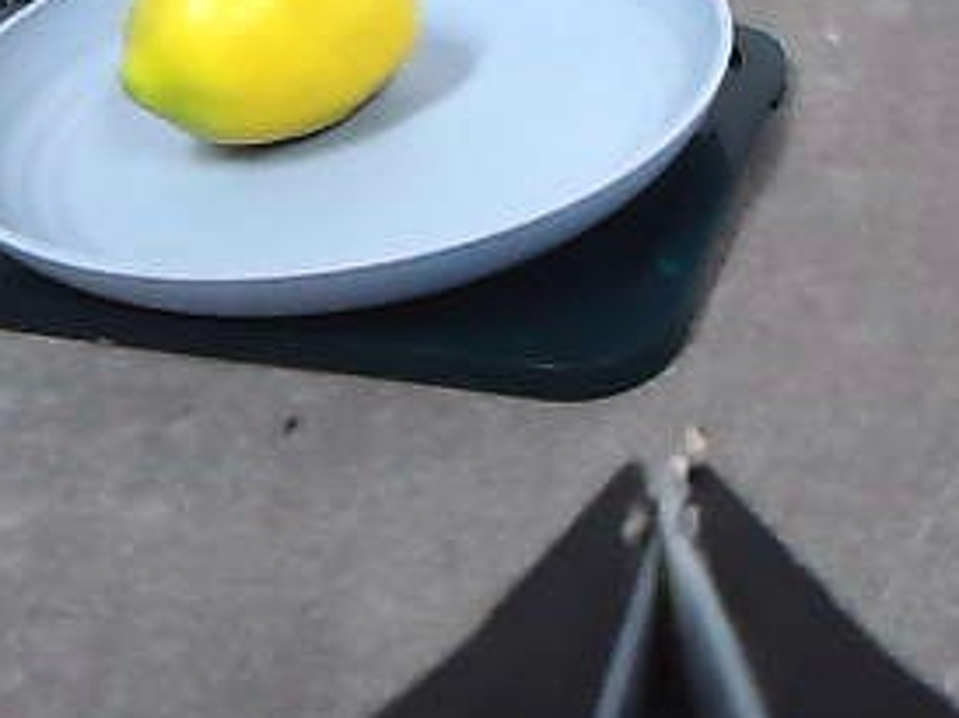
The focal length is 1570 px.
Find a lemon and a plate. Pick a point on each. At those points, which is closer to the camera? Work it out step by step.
Lemon: at (274, 19), depth ~ 37.8 cm
Plate: at (554, 82), depth ~ 42.4 cm
Compare the depths: 37.8 < 42.4
Answer: lemon
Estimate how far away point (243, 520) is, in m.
0.309
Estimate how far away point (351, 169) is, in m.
0.395
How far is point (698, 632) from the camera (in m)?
0.103
